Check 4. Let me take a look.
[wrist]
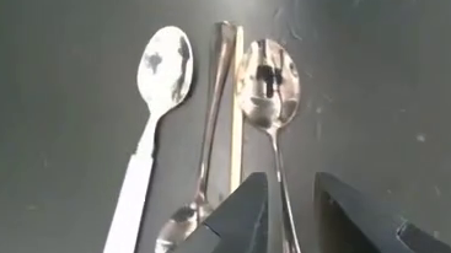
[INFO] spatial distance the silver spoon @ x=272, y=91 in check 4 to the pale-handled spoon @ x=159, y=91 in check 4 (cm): 7
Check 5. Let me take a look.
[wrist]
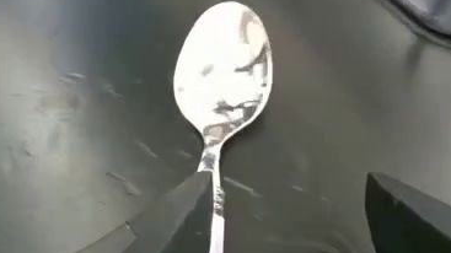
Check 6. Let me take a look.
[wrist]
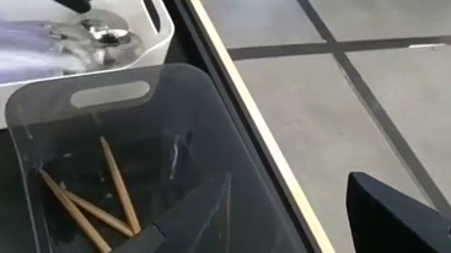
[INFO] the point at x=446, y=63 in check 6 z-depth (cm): 202
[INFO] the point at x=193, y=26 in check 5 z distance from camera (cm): 17
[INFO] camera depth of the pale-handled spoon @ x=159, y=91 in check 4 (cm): 25
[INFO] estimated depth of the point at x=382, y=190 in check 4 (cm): 23
